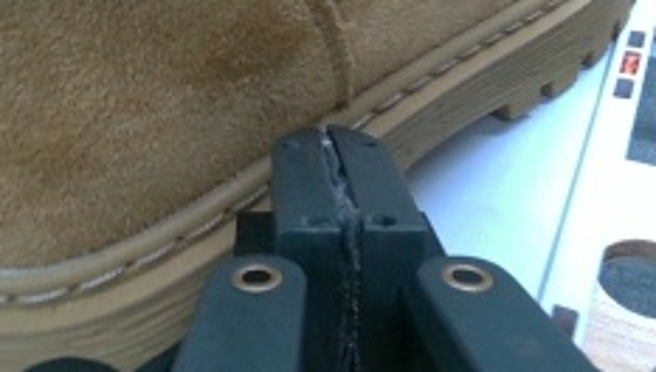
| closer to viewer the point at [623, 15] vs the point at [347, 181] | the point at [347, 181] |
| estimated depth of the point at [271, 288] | 6.9 cm |
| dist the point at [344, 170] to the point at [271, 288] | 3.1 cm |
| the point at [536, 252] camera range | 13.8 cm |
